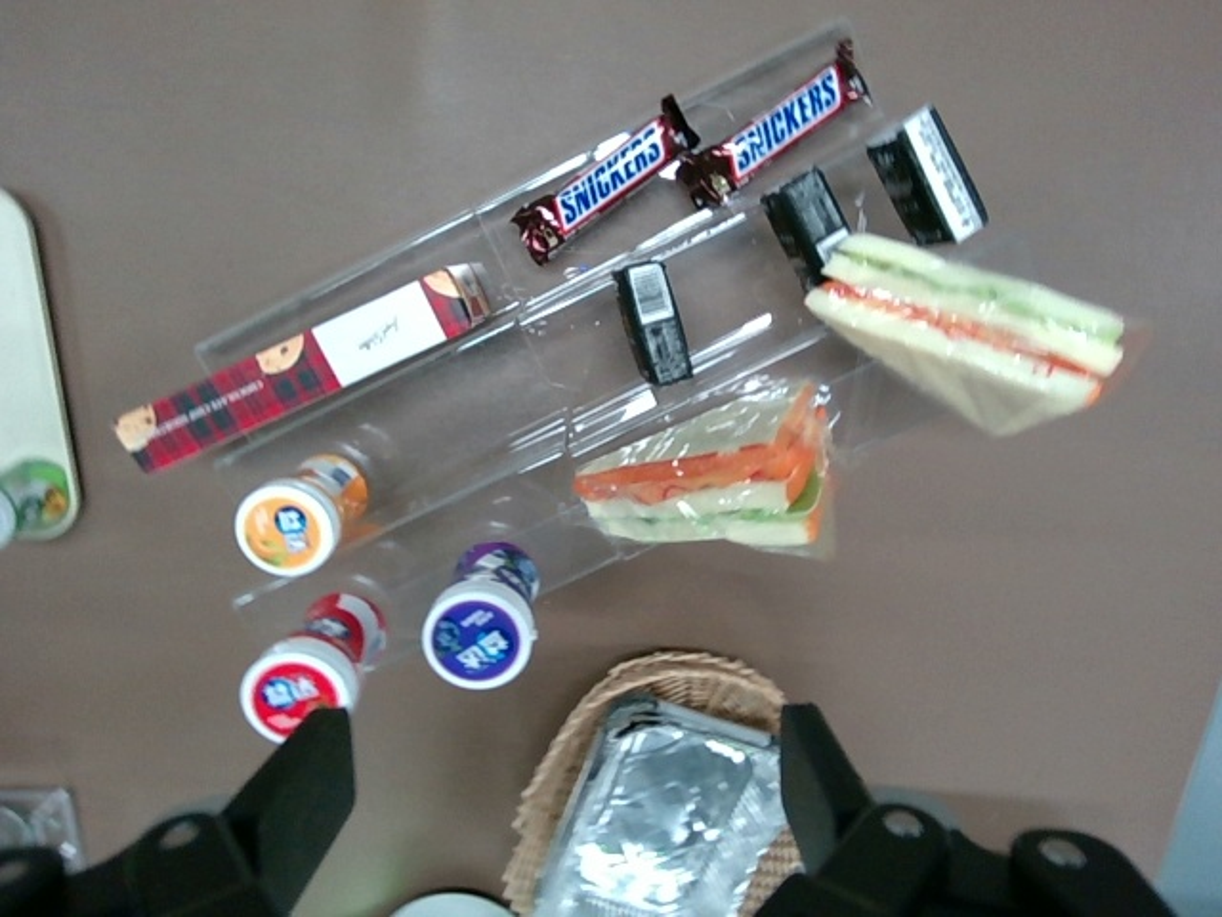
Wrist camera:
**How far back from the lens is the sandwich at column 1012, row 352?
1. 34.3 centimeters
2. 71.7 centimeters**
1. 34.3 centimeters

